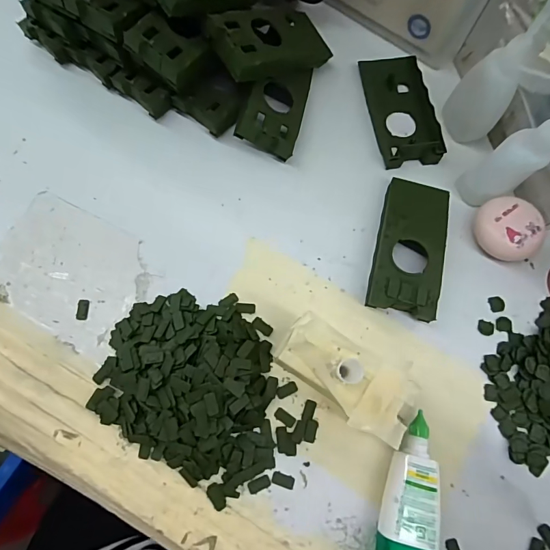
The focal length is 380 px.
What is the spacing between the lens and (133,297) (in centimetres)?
27.3

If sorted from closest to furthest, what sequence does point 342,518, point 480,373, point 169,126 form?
1. point 342,518
2. point 480,373
3. point 169,126

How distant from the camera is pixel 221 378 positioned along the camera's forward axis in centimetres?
24.2

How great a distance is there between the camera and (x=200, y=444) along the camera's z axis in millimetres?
238

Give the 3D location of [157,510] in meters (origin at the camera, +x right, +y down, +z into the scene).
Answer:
(-0.073, 0.146, 0.236)

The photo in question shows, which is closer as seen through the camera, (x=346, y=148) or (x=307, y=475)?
(x=307, y=475)

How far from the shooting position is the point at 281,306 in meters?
0.278

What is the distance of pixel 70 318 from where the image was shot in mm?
266

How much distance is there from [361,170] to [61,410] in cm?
27.8

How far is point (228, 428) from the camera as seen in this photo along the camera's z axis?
0.238 metres

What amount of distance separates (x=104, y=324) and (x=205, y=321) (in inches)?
2.82

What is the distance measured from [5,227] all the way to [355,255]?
0.264m

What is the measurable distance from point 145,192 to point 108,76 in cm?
9.9

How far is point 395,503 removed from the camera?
0.744 ft

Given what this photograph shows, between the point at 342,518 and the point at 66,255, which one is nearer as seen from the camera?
the point at 342,518

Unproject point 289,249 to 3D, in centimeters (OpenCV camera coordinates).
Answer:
(1.1, -1.9, 29.1)

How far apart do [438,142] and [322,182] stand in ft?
0.309

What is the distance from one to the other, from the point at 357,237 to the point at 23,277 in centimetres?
24.9

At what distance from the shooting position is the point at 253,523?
239mm

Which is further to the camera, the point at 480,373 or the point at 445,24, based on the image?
the point at 445,24

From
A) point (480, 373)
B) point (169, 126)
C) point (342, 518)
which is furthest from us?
point (169, 126)

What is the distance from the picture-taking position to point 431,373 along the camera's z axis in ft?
0.886

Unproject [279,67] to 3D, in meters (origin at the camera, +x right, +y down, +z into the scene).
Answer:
(0.004, -0.155, 0.287)
